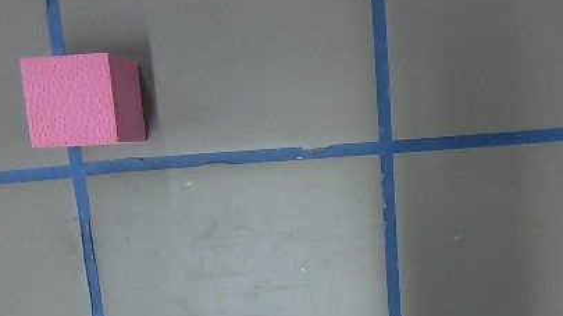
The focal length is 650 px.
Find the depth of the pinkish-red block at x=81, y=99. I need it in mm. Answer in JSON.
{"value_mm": 436}
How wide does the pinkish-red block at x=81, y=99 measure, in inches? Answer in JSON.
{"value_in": 3.2}
